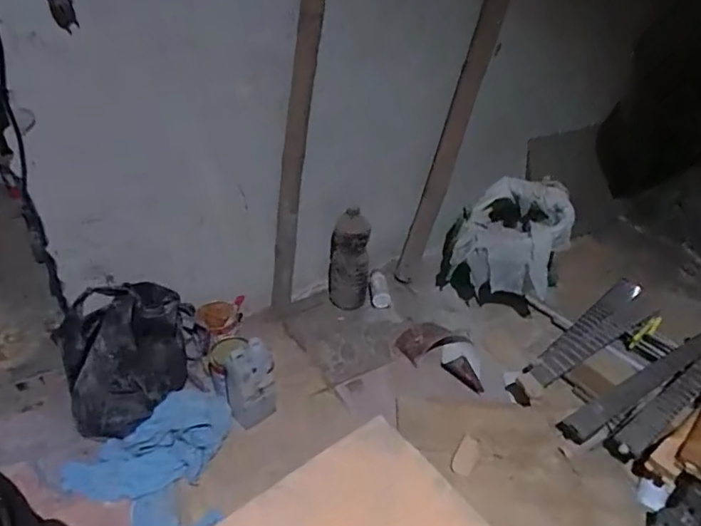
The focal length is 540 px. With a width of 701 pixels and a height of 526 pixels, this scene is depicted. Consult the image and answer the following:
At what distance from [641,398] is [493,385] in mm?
328

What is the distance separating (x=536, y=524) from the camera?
3.496ft

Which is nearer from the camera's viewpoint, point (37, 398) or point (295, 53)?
point (295, 53)

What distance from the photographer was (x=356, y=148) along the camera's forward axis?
1463mm

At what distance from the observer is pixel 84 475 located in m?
1.111

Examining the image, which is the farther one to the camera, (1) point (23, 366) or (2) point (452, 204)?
(2) point (452, 204)

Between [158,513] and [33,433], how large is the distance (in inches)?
14.89

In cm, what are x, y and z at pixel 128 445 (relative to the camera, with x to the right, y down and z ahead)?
(-45.8, 37.7, 112.5)

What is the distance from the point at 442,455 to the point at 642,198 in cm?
129.4

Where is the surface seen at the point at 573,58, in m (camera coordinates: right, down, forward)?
(0.717, -0.657, 1.754)

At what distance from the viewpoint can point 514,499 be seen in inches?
43.52

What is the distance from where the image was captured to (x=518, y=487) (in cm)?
112.7

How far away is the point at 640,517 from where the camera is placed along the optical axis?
1.064 metres

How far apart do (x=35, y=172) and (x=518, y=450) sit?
1.182 metres

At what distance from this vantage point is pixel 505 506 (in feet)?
3.582

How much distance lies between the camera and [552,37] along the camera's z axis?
5.528 feet

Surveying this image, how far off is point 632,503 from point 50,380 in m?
1.290

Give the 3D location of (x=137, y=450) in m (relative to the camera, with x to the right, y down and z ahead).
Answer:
(-0.437, 0.385, 1.119)

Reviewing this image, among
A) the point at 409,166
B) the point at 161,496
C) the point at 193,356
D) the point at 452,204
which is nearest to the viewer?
the point at 161,496

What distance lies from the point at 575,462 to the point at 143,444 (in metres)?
0.919

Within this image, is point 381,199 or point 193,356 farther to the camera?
point 381,199

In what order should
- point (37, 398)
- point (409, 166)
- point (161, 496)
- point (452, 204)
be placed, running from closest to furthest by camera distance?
1. point (161, 496)
2. point (37, 398)
3. point (409, 166)
4. point (452, 204)

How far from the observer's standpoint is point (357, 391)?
4.438 ft
